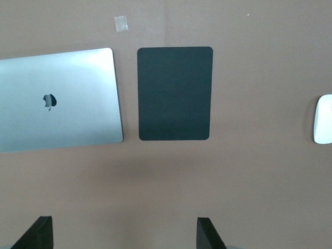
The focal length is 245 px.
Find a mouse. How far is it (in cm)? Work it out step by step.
Position in the image: (326, 118)
Edges: (326, 94), (326, 144)
Span in the image = 144 - 94 = 50 px
Actual span ≈ 11.4 cm
Distance = focal length * actual span / span in the image = 245 * 11.4 / 50 = 55.9 cm
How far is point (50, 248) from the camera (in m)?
0.150
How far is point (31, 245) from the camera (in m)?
0.123
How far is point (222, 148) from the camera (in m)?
0.575
